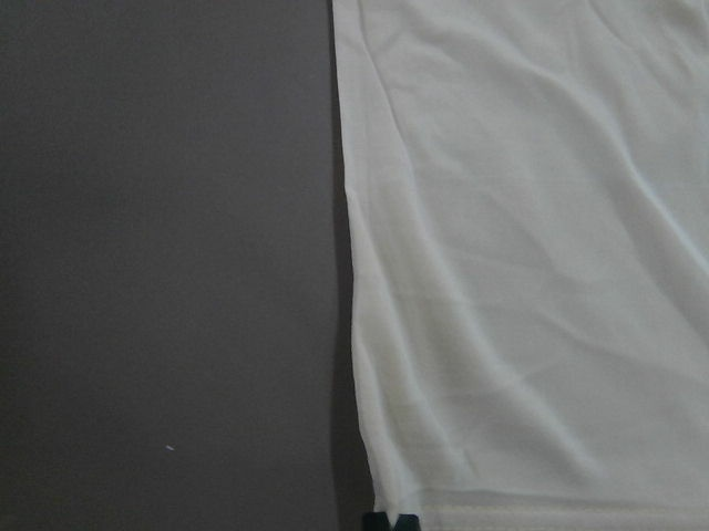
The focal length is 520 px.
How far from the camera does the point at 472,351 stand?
0.603ft

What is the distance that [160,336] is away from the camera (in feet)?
0.557

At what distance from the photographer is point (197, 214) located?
17.9 centimetres

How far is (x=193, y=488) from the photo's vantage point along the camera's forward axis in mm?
163

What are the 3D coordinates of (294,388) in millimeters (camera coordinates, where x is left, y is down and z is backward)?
(20, 40, -173)

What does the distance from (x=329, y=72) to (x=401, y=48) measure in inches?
1.21

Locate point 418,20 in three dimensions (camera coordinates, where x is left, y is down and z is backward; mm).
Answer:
(-25, -98, -204)

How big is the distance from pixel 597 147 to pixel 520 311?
0.245 ft

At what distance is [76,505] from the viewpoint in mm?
157

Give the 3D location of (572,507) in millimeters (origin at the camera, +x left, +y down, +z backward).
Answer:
(-75, 83, -178)

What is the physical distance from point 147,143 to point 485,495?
0.553 ft

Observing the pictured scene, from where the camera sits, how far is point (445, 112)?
19.9cm

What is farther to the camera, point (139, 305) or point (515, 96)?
point (515, 96)

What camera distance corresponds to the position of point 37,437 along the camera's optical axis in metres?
0.159

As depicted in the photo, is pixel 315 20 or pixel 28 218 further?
pixel 315 20

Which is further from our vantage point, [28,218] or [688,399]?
[688,399]

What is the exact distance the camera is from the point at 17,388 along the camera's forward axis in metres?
0.161

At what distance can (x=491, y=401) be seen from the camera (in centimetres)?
18.1

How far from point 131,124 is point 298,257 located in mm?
75

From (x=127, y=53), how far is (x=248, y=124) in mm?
50

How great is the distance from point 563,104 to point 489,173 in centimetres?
4.4
